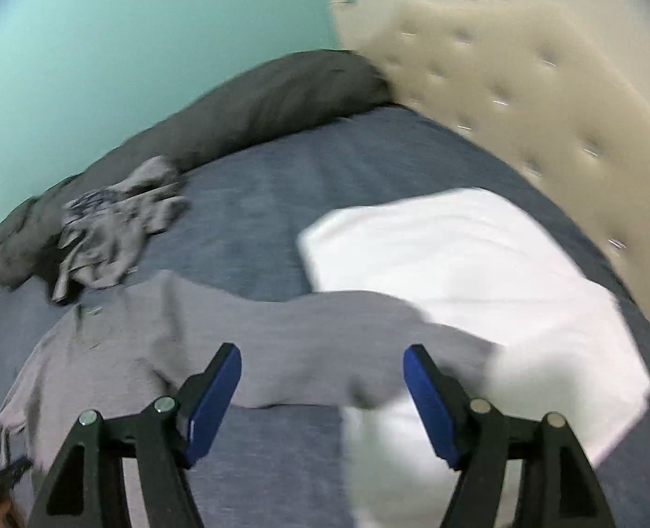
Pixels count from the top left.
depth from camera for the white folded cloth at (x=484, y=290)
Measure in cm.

I'd estimate 21.7 cm.

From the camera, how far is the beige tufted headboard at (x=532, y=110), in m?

Approximately 0.302 m.

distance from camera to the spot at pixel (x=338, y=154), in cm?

Somewhere near 61.2 cm.

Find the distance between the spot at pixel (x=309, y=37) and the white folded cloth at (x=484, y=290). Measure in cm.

roughly 110.6 cm

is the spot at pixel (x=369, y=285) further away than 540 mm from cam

no

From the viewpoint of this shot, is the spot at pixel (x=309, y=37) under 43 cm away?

no

